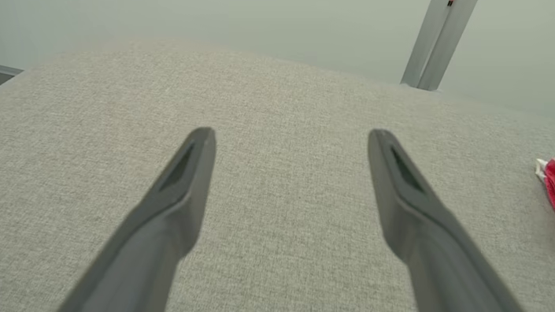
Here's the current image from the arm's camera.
What distance is pixel (217, 273) from the camera at in inches?
=> The z-distance from the camera to pixel (217, 273) is 8.6 inches.
Please identify which of pixel (476, 183) and pixel (35, 182) is nearest the camera.
=> Between pixel (476, 183) and pixel (35, 182), the one more in the foreground is pixel (35, 182).
Out of pixel (408, 177) and pixel (529, 196), which one is the farther away?
=> Seen from the camera, of pixel (408, 177) and pixel (529, 196) the further one is pixel (529, 196).
how far away is pixel (35, 182) from pixel (529, 196)
In inches, please.
=> As the crow flies, pixel (529, 196) to pixel (35, 182) is 14.2 inches.
What distance separates pixel (476, 183) from pixel (408, 177) in inches?
=> distance from pixel (476, 183) to pixel (408, 177) is roughly 10.1 inches
How far are pixel (401, 297) and pixel (217, 273) from each other in inches?
=> The straight-line distance between pixel (401, 297) and pixel (217, 273) is 4.1 inches.
At what distance from the camera does pixel (401, 297) appear in inches?
=> From where the picture was taken, pixel (401, 297) is about 8.8 inches away.
i need the depth for pixel (293, 281)
In inches, please.
=> Relative to the camera, pixel (293, 281) sits at a depth of 8.7 inches.
